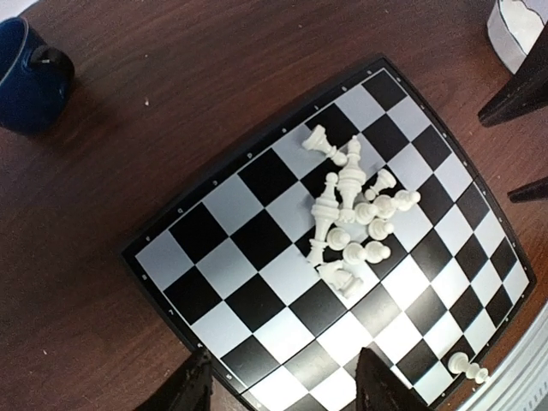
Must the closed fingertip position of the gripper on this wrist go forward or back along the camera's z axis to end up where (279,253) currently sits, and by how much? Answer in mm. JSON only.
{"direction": "forward", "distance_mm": 105}

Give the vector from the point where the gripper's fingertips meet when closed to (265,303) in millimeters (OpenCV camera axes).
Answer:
(-12, 9, 101)

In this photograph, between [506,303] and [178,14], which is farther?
[178,14]

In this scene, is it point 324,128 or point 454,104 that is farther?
point 454,104

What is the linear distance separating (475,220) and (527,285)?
0.10 m

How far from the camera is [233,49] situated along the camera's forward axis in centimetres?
23.0

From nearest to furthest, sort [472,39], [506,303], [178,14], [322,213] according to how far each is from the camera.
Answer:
1. [322,213]
2. [506,303]
3. [178,14]
4. [472,39]

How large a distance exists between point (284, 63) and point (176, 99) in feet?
0.32

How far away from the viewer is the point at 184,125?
219 mm

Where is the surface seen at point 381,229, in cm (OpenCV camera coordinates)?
(7.1, 1.2, 19.9)

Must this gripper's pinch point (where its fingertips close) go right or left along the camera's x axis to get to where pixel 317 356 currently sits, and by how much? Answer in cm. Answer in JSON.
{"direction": "right", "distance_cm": 2.5}

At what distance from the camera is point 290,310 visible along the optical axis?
19.4cm

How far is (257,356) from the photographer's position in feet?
0.62

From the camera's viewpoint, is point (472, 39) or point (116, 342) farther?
point (472, 39)

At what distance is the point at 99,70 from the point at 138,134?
3.64 inches

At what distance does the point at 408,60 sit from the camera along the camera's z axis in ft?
0.80

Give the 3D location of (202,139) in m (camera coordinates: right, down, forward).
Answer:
(-0.063, -0.059, 0.219)

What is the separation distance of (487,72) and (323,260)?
30.0 cm

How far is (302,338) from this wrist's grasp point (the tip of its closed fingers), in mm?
107

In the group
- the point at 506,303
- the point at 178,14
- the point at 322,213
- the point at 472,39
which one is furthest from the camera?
the point at 472,39

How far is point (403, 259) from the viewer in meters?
0.20

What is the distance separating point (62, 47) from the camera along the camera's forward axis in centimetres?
21.8

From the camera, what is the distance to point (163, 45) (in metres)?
0.23

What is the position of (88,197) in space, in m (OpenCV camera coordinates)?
(-0.163, -0.014, 0.206)

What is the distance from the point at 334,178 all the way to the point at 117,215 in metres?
0.17

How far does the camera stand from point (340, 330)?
195 millimetres

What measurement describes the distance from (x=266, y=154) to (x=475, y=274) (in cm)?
20.3
